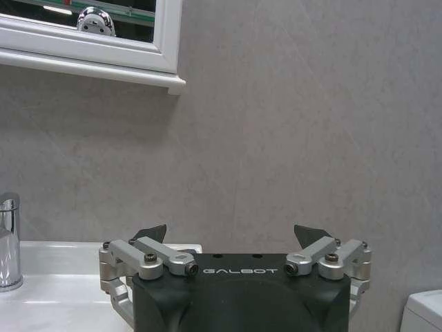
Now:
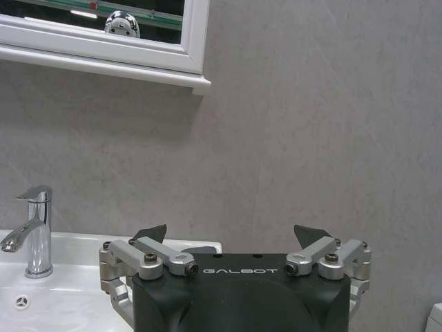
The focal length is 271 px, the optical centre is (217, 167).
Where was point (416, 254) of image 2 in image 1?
[392, 247]
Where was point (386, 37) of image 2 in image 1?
[360, 36]
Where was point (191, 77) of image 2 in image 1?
[166, 77]
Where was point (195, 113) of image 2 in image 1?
[172, 114]
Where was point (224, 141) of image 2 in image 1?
[202, 141]
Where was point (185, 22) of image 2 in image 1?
[157, 20]
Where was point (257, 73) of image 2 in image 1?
[234, 72]
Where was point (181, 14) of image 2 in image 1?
[153, 12]
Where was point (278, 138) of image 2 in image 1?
[257, 138]
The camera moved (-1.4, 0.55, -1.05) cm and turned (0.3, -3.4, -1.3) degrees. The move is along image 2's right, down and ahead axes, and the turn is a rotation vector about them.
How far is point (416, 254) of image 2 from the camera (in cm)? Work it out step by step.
In image 1: (392, 247)
Lens distortion: small
Corrected for the turn = (392, 247) rotated by (-0.3, 3.4, 1.3) degrees = (414, 256)
Shift in x = 414 - 416 = -2 px, too small to triangulate
Estimated depth ~ 80.4 cm
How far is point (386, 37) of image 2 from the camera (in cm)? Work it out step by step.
In image 1: (360, 36)
Lens distortion: small
Corrected for the turn = (360, 36) rotated by (-0.3, 3.4, 1.3) degrees = (384, 37)
Shift in x = 384 - 386 = -2 px, too small to triangulate
Estimated depth ~ 69.6 cm
